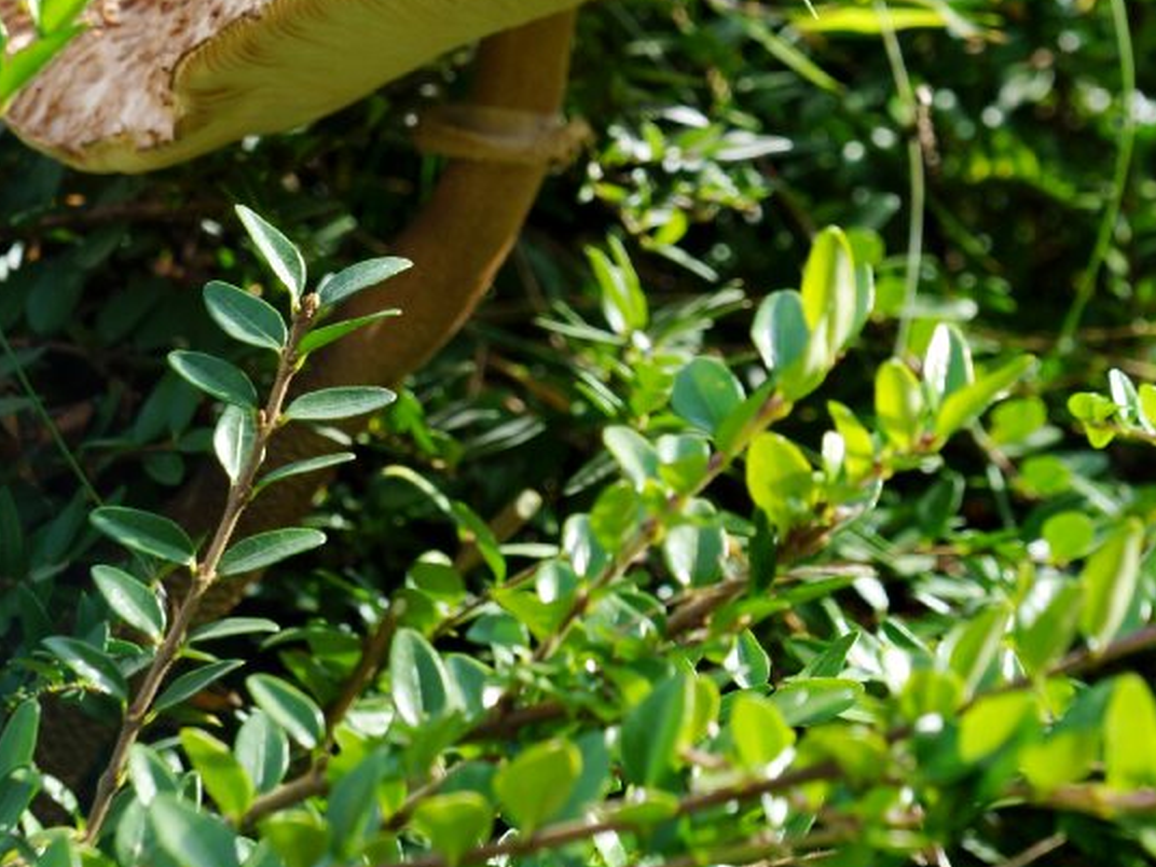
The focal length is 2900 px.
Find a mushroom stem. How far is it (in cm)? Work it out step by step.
Position in the image: (432, 257)
Edge pixels: (212, 615), (574, 20)
Size in the image = sqrt((574 - 212)**2 + (615 - 20)**2) = 696 px
Real size ~ 11.3 cm
Distance from the camera = focal length * real size / size in the image = 2900 * 11.3 / 696 = 47.1 cm
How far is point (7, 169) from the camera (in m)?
0.481
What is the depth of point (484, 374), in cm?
51.5
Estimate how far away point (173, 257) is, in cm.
49.2
